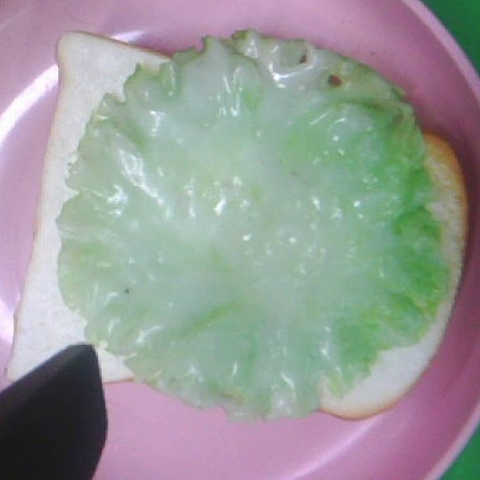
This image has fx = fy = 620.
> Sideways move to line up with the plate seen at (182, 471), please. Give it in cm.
Left by 4.8 cm
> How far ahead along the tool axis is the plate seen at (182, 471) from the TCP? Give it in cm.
6.8 cm
